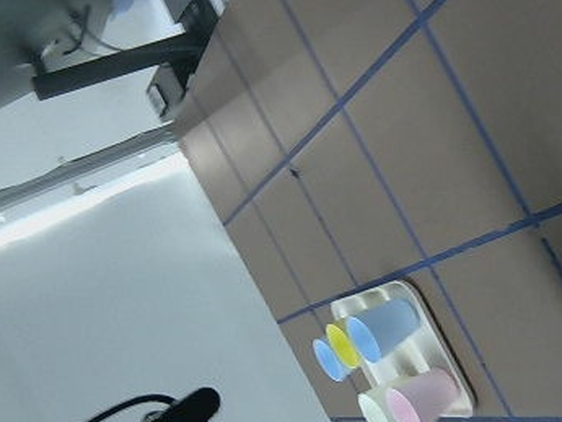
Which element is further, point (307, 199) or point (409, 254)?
point (307, 199)

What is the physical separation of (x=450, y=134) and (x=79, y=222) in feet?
5.936

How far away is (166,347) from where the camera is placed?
7.898ft

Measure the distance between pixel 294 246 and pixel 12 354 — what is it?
4.207 ft

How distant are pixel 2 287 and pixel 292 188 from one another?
1.394 metres

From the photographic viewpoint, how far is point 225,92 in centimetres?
132.2

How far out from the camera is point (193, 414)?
1.844 feet

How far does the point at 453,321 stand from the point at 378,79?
1.102ft

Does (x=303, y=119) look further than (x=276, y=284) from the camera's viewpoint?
No

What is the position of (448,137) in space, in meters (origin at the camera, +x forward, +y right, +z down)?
(0.830, 0.185, -0.082)

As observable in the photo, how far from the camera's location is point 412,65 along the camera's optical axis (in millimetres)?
835

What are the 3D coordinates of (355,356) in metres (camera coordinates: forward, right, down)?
(1.113, 0.110, 0.215)

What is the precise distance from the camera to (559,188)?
71.1cm

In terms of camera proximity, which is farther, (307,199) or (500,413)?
(307,199)

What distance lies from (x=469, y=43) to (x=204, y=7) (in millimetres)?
723

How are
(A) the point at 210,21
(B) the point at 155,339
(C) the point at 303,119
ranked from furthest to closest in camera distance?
(B) the point at 155,339, (A) the point at 210,21, (C) the point at 303,119

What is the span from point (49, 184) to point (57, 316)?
908mm

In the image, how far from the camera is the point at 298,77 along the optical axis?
1073 mm

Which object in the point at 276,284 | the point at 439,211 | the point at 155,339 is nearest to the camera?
the point at 439,211

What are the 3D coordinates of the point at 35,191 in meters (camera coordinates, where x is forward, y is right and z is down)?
(1.545, -0.475, -0.037)

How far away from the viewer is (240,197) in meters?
1.484

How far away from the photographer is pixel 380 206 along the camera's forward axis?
1.028 meters

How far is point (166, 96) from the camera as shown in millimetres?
1582
